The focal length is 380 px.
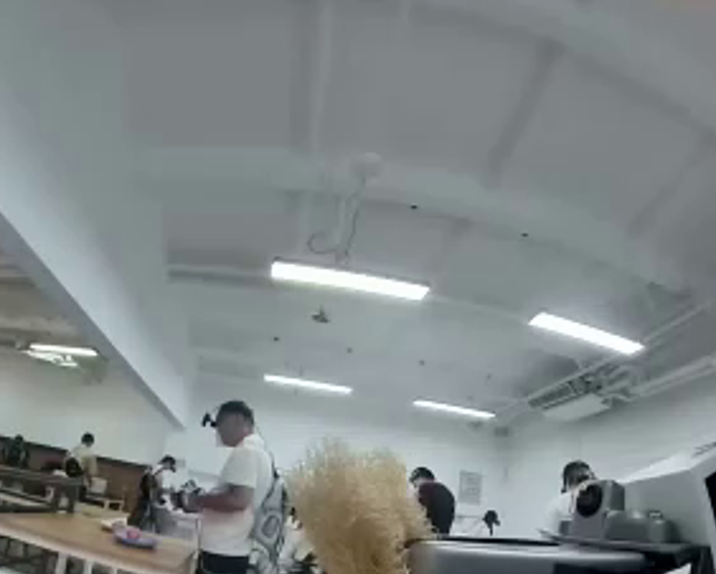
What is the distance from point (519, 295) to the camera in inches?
189.62

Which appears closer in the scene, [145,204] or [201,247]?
[145,204]

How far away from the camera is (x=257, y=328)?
210.93 inches

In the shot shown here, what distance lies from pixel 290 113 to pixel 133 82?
1.173 metres

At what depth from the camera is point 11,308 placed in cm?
445.0

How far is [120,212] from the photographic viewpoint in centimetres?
283.5

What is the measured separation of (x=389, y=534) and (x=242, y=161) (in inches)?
137.74

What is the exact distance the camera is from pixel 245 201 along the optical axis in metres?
3.659

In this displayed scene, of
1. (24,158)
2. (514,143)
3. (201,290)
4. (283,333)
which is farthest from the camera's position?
(283,333)

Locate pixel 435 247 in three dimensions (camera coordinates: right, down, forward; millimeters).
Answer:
(770, -398, 4216)

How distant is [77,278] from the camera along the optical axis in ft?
7.076

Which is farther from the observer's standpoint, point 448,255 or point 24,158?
point 448,255

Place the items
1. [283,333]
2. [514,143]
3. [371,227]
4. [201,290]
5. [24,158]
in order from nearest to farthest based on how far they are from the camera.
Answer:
[24,158] → [514,143] → [371,227] → [201,290] → [283,333]

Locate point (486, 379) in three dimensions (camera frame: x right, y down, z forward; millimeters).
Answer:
(2169, 1419, 6624)

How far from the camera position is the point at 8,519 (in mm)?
1029

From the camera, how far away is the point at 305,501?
0.155m

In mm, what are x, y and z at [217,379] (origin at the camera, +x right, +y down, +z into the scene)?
(-2237, 1448, 5897)

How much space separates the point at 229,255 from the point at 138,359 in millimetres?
1554

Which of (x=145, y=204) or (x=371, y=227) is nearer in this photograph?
(x=145, y=204)

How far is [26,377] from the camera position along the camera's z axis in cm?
451.1

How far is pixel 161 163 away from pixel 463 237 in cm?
285.4

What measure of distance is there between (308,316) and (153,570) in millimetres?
4100

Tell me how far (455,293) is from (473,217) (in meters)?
1.144
